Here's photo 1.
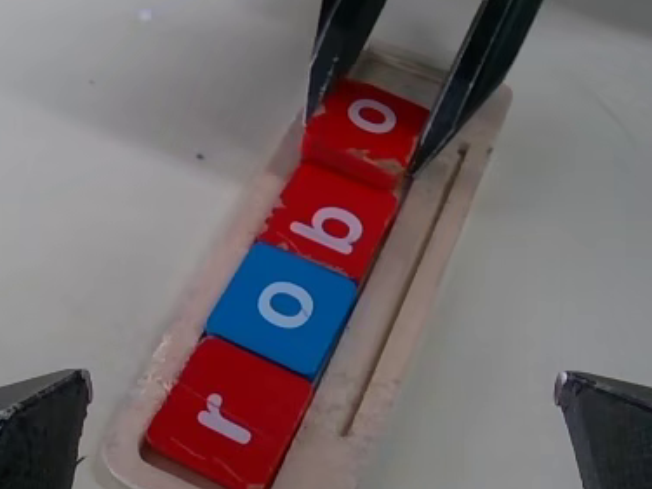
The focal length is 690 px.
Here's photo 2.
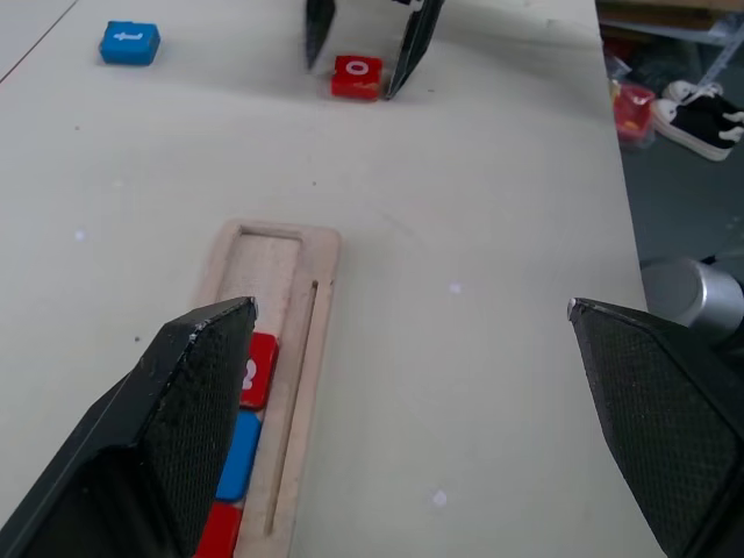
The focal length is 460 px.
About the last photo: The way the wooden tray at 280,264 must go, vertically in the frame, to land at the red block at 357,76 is up.
